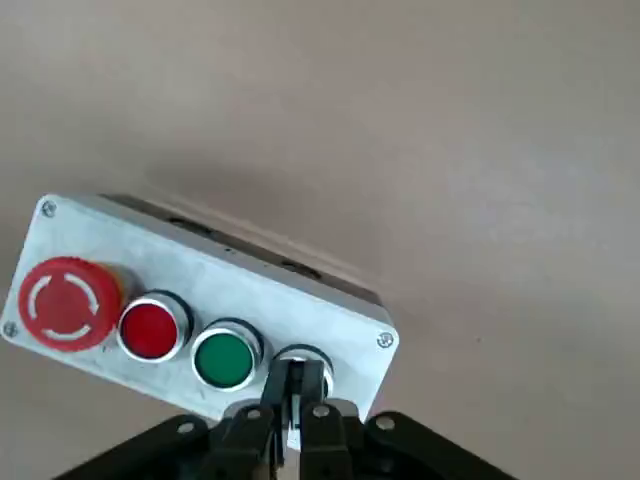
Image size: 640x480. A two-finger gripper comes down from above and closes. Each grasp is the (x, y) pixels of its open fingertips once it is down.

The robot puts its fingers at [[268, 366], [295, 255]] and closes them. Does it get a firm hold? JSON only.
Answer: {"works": false, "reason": "finger_hits_object"}

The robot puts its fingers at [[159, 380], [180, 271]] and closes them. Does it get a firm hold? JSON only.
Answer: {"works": true}

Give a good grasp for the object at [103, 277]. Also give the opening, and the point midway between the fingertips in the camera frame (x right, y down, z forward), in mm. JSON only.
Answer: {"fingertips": [[134, 375], [168, 266]], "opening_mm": 52, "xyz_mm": [-73, 34, 164]}

